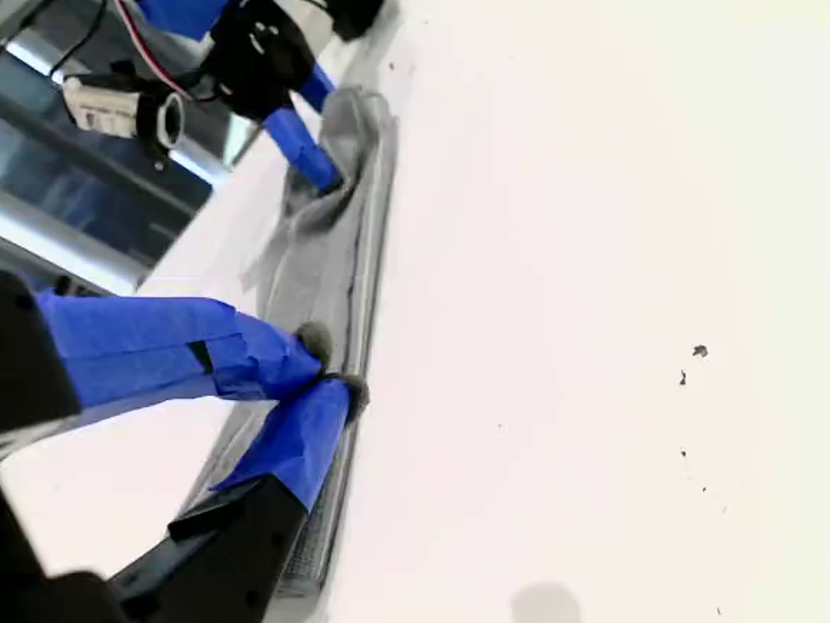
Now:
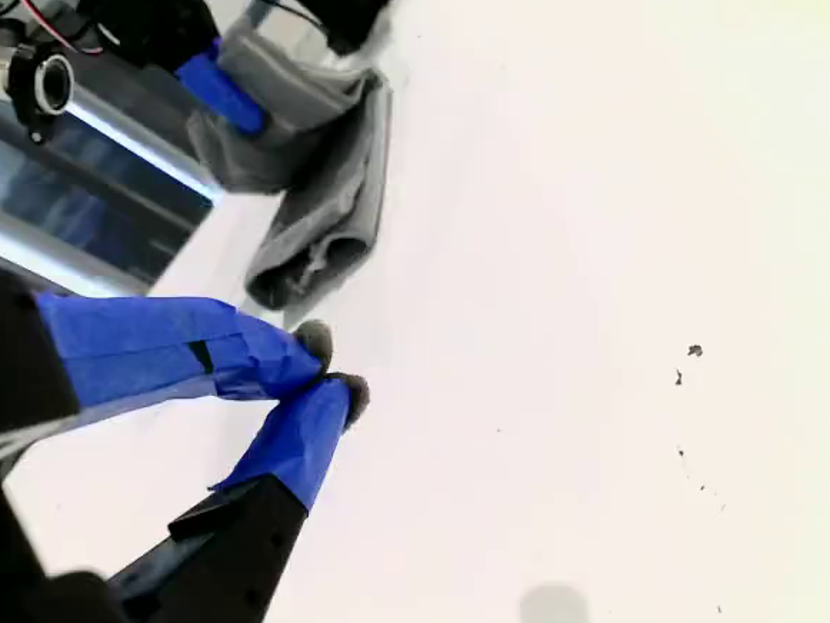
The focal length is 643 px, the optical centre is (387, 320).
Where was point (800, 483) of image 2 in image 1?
[804, 490]
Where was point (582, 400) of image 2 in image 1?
[582, 398]
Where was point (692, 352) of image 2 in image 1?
[697, 352]
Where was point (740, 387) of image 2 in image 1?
[745, 390]
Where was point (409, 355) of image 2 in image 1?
[407, 346]
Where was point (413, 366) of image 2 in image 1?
[411, 358]
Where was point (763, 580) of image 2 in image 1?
[763, 587]
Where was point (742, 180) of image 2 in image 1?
[753, 178]
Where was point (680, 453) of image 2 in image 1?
[682, 453]
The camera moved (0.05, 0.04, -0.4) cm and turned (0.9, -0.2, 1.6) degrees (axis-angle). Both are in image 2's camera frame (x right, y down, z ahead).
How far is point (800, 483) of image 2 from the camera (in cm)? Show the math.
Same point in image 1: (804, 490)
Lens distortion: small
Corrected for the turn = (804, 490) rotated by (-0.9, 0.2, -1.6) degrees = (814, 489)
Shift in x = 814 − 800 = 14 px
Pixels from centre = 814 − 387 = 427 px
Depth = (focal length × move right − pixels from centre × move ahead) / shift = (643 × 0.05 − 427 × (-0.4)) / 14 = (32.15 − (-170.8)) / 14 = 202.95 / 14 = 14.5 cm
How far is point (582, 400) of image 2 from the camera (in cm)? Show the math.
Same point in image 1: (582, 398)
Lens distortion: small
Corrected for the turn = (582, 398) rotated by (-0.9, 0.2, -1.6) degrees = (587, 403)
Shift in x = 587 − 582 = 5 px, too small to triangulate
Depth ≈ 19.7 cm
